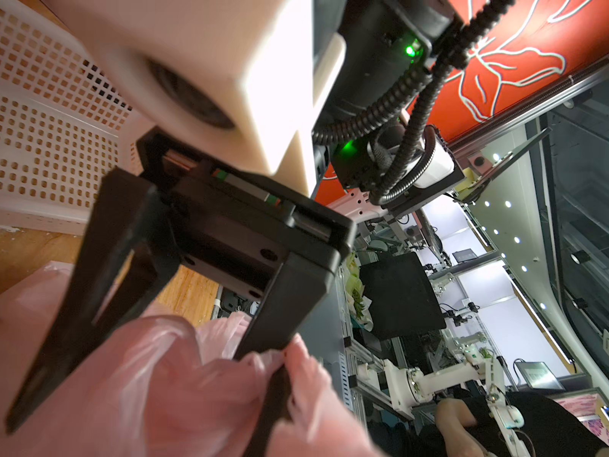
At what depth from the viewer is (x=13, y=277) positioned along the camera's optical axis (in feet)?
0.867

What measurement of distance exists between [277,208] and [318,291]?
0.034 meters

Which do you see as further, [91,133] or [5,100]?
[91,133]

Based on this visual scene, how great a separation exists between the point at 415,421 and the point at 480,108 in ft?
3.478

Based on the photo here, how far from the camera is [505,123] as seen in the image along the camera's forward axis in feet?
2.199

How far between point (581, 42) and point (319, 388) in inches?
34.60

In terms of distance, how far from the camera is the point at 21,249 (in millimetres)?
279

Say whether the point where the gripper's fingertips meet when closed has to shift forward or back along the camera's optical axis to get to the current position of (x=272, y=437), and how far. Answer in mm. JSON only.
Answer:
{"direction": "back", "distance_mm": 34}

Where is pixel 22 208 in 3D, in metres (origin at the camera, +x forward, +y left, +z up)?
(0.215, 0.251, 0.017)

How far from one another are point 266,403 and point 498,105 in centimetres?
84.6

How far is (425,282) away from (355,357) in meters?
0.977

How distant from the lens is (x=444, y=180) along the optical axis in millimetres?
370

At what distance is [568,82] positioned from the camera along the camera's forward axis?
616mm

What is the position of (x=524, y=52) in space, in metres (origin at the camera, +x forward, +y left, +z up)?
(0.581, -0.486, 0.367)

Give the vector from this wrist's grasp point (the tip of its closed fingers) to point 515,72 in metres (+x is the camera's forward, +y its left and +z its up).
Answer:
(0.514, -0.493, 0.388)

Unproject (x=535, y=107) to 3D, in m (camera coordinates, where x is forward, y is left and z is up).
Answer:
(0.639, -0.558, 0.276)

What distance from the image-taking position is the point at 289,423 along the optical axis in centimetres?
6.7

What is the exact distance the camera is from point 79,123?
1.286 ft

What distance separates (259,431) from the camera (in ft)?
0.204

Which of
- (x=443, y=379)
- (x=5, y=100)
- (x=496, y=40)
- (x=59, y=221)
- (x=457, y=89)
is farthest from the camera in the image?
(x=443, y=379)

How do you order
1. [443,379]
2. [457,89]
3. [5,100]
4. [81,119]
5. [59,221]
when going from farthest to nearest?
[443,379] > [457,89] > [81,119] > [5,100] > [59,221]

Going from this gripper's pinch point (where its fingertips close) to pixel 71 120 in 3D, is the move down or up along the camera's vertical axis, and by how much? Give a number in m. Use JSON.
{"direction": "up", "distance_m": 0.207}

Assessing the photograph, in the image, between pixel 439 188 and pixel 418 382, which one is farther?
pixel 418 382

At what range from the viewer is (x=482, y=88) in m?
0.636

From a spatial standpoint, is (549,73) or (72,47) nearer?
(72,47)

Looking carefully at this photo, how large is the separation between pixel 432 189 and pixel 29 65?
0.572 metres

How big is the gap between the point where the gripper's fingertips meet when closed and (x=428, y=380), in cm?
109.3
